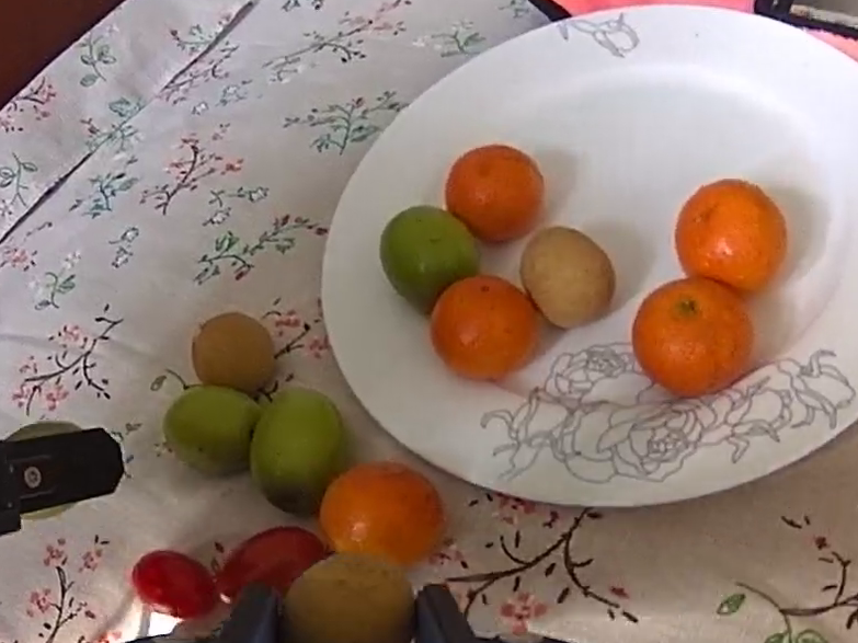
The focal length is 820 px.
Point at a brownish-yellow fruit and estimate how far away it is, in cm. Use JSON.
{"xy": [569, 275], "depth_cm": 21.9}
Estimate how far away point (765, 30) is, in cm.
24.5
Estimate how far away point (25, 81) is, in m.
0.45
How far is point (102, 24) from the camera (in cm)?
44.7
